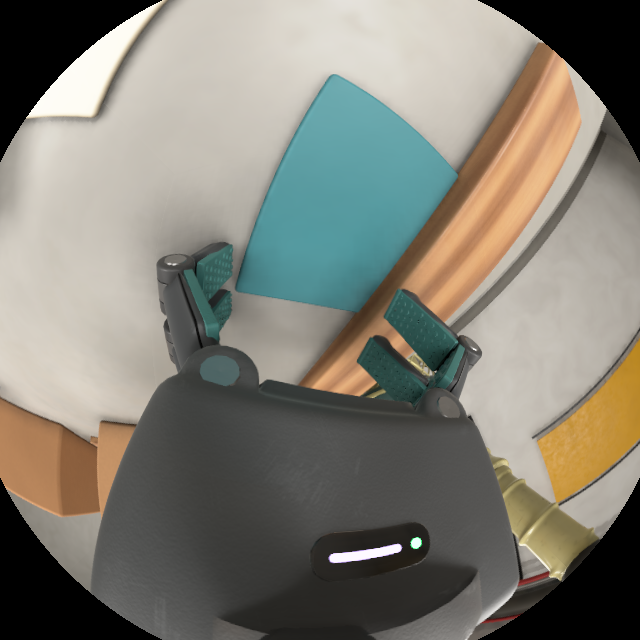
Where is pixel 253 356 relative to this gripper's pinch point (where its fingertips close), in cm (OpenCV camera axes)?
(-5.5, 4.2, 4.3)

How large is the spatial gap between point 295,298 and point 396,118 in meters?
0.113

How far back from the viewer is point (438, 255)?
0.112 m

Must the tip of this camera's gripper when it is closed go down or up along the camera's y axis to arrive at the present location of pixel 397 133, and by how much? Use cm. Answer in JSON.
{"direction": "up", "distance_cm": 7.2}

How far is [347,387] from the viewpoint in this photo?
0.229m

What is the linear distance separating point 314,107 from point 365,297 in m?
0.119

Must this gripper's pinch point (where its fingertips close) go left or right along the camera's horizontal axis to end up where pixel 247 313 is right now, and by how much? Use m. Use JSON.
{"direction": "left", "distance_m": 0.047}

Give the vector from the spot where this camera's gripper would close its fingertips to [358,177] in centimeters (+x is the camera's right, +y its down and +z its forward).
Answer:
(1.7, -5.3, -4.7)

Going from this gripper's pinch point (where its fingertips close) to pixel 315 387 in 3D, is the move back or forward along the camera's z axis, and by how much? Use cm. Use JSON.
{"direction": "forward", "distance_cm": 7.5}

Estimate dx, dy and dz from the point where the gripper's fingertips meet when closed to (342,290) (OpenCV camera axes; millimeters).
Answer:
(14, -7, 7)

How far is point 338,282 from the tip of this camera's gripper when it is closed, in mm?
16

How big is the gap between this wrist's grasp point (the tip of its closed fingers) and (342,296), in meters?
0.019

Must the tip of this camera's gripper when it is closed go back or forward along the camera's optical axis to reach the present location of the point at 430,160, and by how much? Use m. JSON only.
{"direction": "back", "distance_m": 0.050}

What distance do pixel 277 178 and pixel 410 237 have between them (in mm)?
83

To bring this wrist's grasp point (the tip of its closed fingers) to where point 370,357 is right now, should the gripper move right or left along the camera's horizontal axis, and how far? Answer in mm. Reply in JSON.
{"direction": "right", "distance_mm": 30}

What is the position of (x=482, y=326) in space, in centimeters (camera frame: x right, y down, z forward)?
(171.6, 6.9, 182.1)

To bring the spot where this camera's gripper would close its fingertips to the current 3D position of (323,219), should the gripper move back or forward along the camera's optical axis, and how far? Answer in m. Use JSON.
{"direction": "back", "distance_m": 0.033}

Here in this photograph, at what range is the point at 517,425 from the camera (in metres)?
1.252

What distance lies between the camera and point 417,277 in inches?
4.79

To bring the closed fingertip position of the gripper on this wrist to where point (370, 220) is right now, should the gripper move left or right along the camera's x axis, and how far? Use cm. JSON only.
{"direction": "right", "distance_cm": 2.6}
